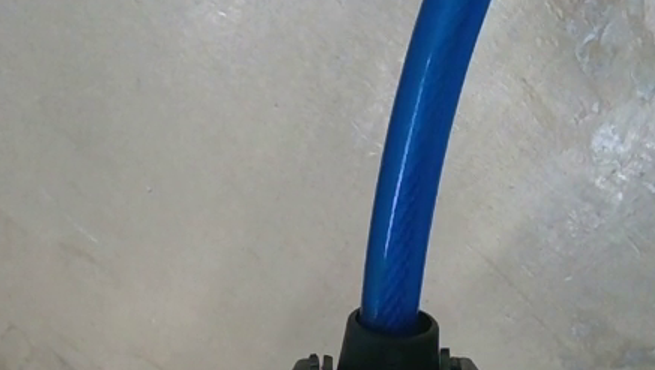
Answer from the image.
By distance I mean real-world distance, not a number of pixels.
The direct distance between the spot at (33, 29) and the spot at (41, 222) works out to 110 millimetres.
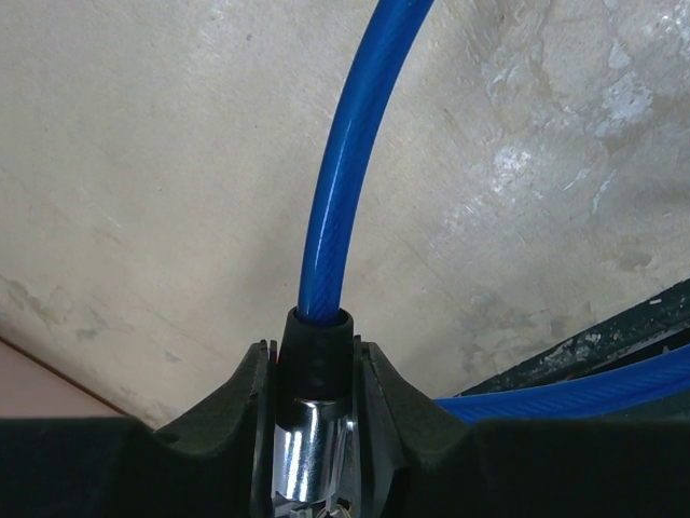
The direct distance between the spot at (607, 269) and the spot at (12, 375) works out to 549 millimetres.
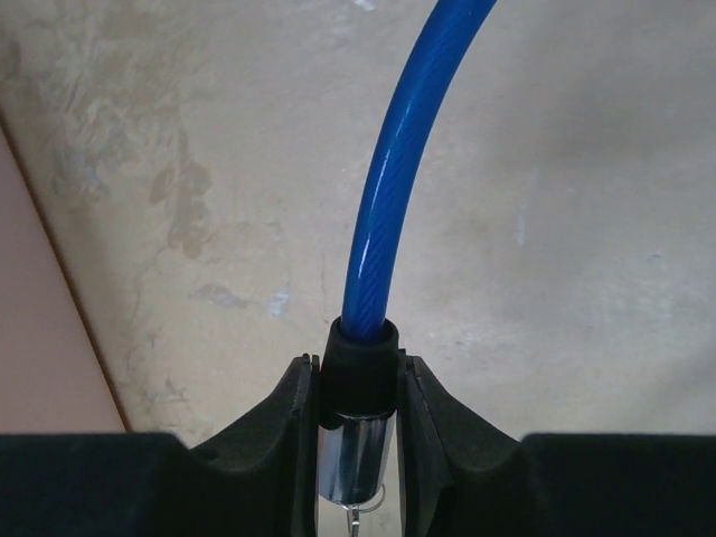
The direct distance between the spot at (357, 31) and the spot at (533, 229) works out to 120 millimetres.
